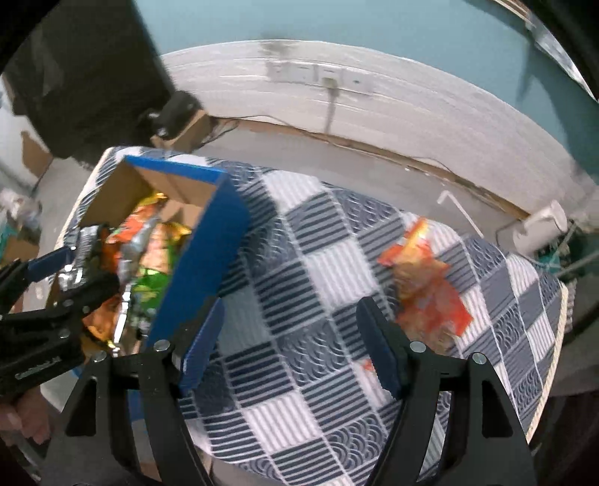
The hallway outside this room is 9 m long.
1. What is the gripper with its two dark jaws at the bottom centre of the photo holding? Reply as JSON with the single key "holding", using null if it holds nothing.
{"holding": null}
2. the spot at pixel (x=273, y=220) further from lens than the spot at pixel (x=432, y=301)
Yes
3. what is distance of the checked cloth at (x=318, y=262) to the camera
11.0 in
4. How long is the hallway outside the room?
The hallway outside the room is 9 m long.
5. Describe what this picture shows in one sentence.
An open black gripper reaches over a table with a blue and white checked cloth, where a blue-sided box full of shiny packets sits on the left and an orange-red packet lies on the right.
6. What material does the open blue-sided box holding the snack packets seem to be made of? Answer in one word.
Cardboard
7. Which is nearer in depth, the spot at pixel (x=455, y=396) or the spot at pixel (x=133, y=283)?
The spot at pixel (x=455, y=396)
